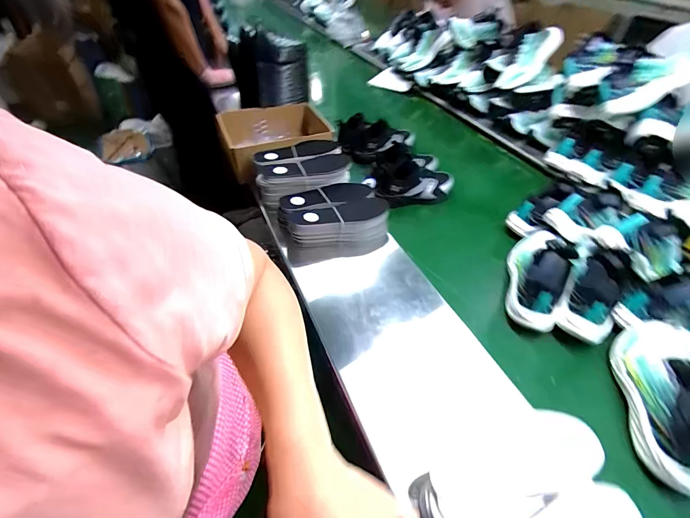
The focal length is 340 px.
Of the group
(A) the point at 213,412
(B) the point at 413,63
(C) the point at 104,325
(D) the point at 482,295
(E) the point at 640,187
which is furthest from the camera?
(B) the point at 413,63

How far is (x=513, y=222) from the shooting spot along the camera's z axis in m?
0.773

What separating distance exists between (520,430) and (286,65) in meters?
0.954

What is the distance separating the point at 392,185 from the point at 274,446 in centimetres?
68.6

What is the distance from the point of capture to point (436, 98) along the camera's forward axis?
4.140 ft

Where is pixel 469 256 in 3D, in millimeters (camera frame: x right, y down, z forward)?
(287, -6, 781)

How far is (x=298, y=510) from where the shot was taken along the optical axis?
0.625 feet

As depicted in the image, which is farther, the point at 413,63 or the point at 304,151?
the point at 413,63

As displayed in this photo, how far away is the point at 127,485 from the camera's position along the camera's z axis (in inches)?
6.22

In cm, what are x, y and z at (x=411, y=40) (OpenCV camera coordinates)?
(25.2, -82.6, 127.4)

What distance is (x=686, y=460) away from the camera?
414 mm

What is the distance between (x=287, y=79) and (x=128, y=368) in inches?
37.88

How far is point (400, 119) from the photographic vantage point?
139.2 cm

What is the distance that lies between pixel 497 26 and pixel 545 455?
1.275 metres

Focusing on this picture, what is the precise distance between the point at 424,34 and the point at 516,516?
1351mm

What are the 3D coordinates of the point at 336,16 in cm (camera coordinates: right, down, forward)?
(-4.0, -118.4, 164.9)

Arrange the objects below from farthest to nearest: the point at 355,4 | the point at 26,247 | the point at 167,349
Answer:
the point at 355,4 > the point at 167,349 > the point at 26,247

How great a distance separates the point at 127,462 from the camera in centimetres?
15.2

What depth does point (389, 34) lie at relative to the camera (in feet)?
4.662

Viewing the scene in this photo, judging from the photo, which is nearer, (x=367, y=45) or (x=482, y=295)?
(x=482, y=295)

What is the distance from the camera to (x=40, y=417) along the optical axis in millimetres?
120

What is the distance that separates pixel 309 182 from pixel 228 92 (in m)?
0.770

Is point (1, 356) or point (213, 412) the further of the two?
point (213, 412)
